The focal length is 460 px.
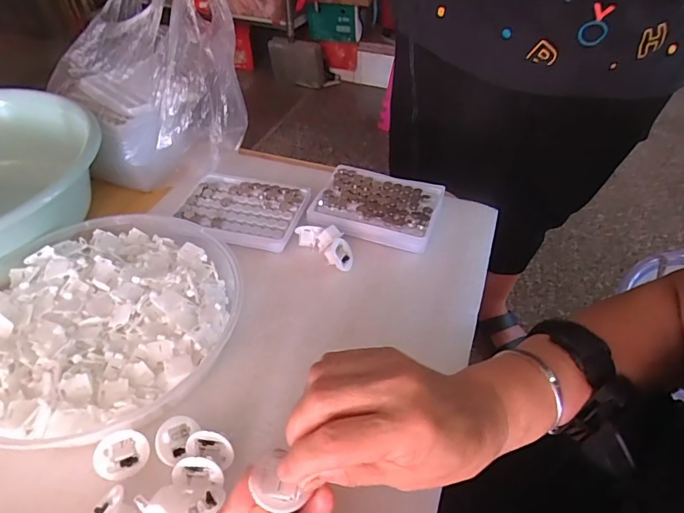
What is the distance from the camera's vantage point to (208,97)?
493 millimetres

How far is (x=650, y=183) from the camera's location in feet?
5.860

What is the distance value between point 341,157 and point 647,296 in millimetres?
1720

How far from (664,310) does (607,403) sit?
100 mm

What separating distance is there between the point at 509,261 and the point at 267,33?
191.2 cm

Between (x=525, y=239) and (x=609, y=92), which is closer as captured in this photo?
(x=609, y=92)

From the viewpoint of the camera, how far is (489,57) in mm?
541

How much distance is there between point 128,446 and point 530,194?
0.740m

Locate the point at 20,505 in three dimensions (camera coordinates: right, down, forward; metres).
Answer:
(-0.209, 0.163, 0.310)

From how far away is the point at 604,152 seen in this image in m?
0.753

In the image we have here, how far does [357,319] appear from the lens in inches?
16.37

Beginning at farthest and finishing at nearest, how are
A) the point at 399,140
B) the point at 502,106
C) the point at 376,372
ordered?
the point at 399,140 > the point at 502,106 > the point at 376,372

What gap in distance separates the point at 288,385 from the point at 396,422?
0.167 meters

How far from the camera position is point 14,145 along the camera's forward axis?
561 mm

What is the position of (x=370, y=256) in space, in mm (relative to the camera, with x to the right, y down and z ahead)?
(30, 0, 477)

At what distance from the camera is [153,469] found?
32.0cm

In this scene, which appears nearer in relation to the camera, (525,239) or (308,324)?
(308,324)

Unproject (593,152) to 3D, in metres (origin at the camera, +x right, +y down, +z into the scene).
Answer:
(0.413, -0.171, 0.746)

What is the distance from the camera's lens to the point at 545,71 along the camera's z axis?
537mm

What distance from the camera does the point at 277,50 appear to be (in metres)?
2.401

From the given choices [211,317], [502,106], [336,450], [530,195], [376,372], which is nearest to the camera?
[336,450]

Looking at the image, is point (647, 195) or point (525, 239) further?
point (647, 195)

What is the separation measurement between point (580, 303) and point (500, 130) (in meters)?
0.931
